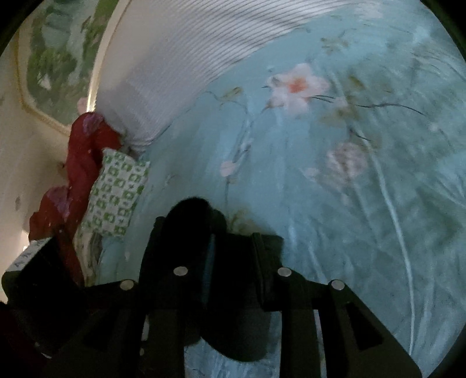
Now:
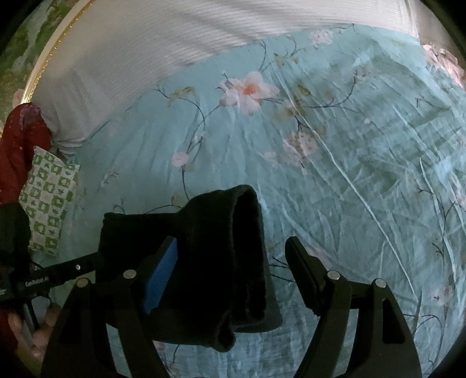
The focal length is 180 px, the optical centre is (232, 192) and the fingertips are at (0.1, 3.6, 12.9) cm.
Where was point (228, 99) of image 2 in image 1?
[275, 99]
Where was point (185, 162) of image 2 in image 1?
[230, 173]
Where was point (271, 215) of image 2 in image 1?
[295, 248]
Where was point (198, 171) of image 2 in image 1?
[240, 184]
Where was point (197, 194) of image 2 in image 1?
[235, 211]
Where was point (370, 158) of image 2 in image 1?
[432, 190]
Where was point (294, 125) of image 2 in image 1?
[343, 132]
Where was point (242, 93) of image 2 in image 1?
[289, 91]
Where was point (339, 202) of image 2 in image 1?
[374, 251]
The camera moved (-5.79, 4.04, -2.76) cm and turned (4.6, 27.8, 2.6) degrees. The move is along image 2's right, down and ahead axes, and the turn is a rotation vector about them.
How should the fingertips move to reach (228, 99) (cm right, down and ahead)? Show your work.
In image 1: (275, 99)
Lens distortion: too large to triangulate
Estimated depth ≈ 29.0 cm
Right of the camera ≈ -0.7 cm
Down from the camera ≈ -16.8 cm
From the fingertips = (right, down, depth) - fingertips = (-0.7, -16.8, 29.0) - (0.1, 3.6, 12.9) = (-0.8, -20.4, 16.1) cm
If I closed now, would that point be between the fingertips? no
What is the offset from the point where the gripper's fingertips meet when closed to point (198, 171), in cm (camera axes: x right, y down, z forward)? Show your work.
In image 1: (240, 184)
Lens distortion: small
Corrected for the turn = (240, 184) rotated by (-4.6, -27.8, -2.6) degrees = (147, 200)
Parallax in x = 147 - 198 = -51 px
Pixels from centre = 147 - 232 = -85 px
Depth = (focal length × move right - pixels from centre × move ahead) / parallax = (180 × (-5.79) - (-85) × (-2.76)) / (-51) = (-1042.2 - 234.6) / (-51) = -1276.8 / (-51) = 25.0 cm
Right of the camera ≈ -4.8 cm
Down from the camera ≈ -3.1 cm
From the fingertips = (right, down, depth) - fingertips = (-4.8, -3.1, 25.0) - (0.1, 3.6, 12.9) = (-4.9, -6.7, 12.1) cm
If I closed now, would that point be between the fingertips? no
